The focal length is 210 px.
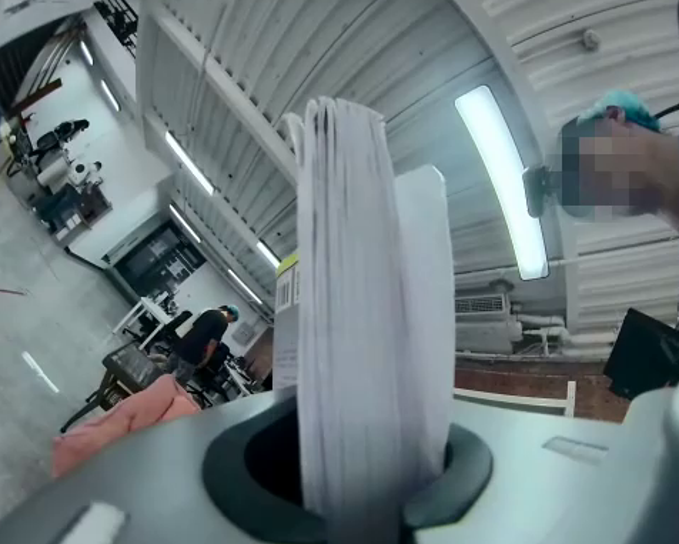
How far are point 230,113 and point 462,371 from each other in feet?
13.262

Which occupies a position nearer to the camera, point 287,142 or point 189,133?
point 287,142

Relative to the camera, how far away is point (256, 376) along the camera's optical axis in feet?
15.662

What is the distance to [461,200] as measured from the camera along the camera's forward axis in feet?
4.999

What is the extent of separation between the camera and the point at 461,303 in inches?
75.53

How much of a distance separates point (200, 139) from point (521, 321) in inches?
184.34

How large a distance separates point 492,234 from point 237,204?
3.652m

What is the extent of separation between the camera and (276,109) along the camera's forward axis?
71.09 inches

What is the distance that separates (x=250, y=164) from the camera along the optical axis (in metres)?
2.572

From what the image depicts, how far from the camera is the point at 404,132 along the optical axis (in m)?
1.409

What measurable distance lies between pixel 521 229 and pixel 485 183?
0.473m

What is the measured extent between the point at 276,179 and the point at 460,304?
251.4 centimetres

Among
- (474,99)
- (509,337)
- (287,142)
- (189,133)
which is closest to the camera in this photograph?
(474,99)

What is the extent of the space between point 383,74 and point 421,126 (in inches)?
17.92

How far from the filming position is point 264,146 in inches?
76.02

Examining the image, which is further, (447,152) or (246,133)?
(246,133)

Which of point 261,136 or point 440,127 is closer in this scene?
point 440,127

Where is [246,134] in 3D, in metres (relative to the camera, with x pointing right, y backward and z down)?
(-1.114, -2.233, -1.642)

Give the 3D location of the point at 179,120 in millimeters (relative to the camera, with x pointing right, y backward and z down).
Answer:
(-2617, -2643, -2484)

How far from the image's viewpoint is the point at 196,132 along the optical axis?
2.644 metres

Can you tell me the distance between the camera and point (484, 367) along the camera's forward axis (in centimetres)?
198.8

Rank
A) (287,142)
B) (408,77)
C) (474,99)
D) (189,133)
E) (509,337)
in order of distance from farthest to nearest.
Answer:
(189,133), (287,142), (509,337), (408,77), (474,99)

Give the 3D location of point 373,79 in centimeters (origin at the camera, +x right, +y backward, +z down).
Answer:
(23.6, -123.9, -137.4)
